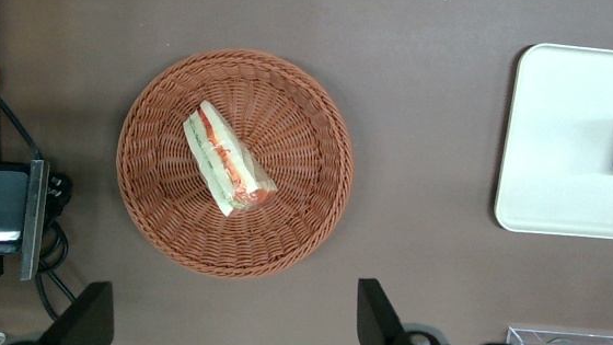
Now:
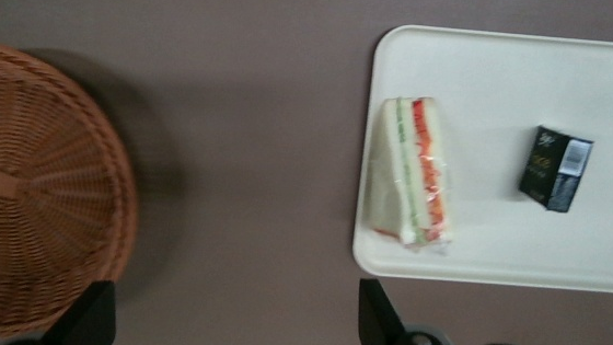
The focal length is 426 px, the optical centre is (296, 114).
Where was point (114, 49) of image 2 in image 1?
[325, 57]
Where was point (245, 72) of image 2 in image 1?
[422, 76]
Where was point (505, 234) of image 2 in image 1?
[605, 200]
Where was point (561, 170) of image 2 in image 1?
out of view
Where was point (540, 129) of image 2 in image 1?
out of view
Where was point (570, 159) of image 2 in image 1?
out of view
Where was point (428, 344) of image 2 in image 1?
on the gripper
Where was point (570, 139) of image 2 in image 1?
out of view
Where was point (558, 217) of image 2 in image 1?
out of view
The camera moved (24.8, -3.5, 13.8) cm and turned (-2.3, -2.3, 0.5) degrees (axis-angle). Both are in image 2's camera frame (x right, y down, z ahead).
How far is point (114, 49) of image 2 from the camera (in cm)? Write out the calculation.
In image 1: (325, 57)
Lens distortion: small
Corrected for the turn = (325, 57) rotated by (2.3, 2.3, -0.5) degrees = (342, 39)
Shift in x = 342 - 114 = 228 px
Pixels from centre = 342 - 296 = 46 px
Depth = (focal length · move right - pixels from centre · move ahead) / shift = (426 · 24.8 - 46 · 13.8) / 228 = (10564.8 - 634.8) / 228 = 9930 / 228 = 43.6 cm
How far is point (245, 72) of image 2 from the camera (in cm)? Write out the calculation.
In image 1: (422, 76)
Lens distortion: small
Corrected for the turn = (422, 76) rotated by (2.3, 2.3, -0.5) degrees = (441, 57)
Shift in x = 441 - 245 = 196 px
Pixels from centre = 441 - 296 = 145 px
Depth = (focal length · move right - pixels from centre · move ahead) / shift = (426 · 24.8 - 145 · 13.8) / 196 = (10564.8 - 2001) / 196 = 8563.8 / 196 = 43.7 cm
